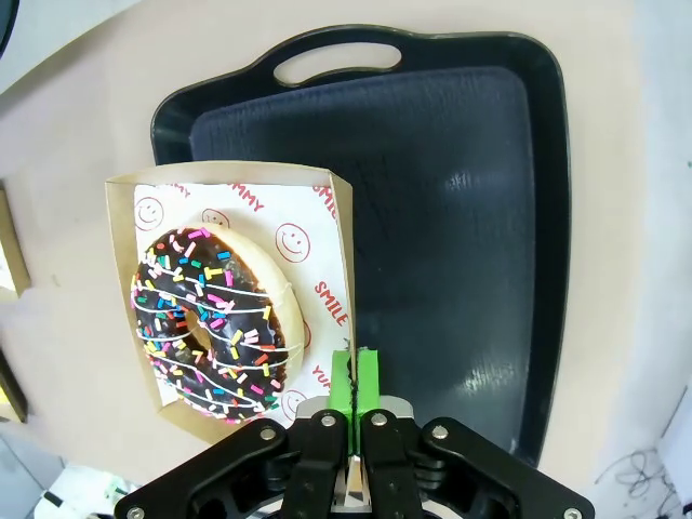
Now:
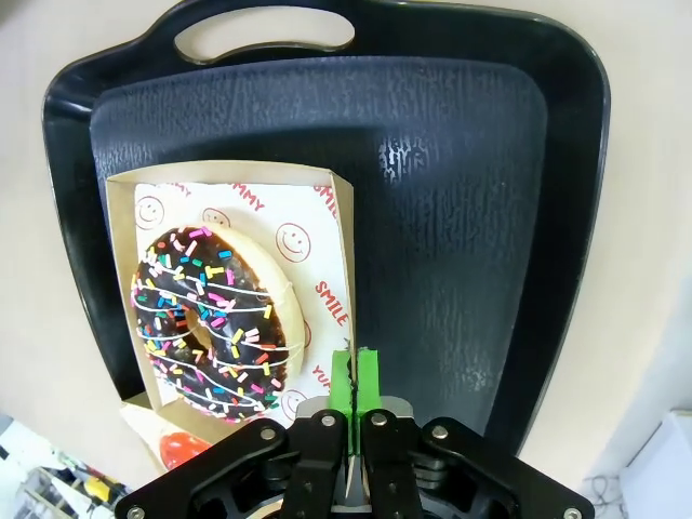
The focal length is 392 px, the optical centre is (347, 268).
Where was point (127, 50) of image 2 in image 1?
[235, 76]
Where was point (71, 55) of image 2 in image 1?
[163, 88]
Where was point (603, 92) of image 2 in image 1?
[558, 71]
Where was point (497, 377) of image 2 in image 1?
[531, 288]
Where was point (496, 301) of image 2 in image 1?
[519, 225]
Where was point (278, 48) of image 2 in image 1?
[349, 72]
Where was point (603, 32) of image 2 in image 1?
[553, 35]
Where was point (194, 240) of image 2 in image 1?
moved
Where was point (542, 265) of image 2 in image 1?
[544, 192]
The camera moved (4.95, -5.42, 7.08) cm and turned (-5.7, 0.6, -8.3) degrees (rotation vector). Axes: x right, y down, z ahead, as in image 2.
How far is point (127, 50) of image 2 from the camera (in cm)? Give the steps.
In image 1: (235, 76)
Lens distortion: too large to triangulate
Estimated depth ≈ 14.6 cm
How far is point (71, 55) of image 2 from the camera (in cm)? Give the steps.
In image 1: (163, 88)
Lens distortion: too large to triangulate
Estimated depth ≈ 17.7 cm
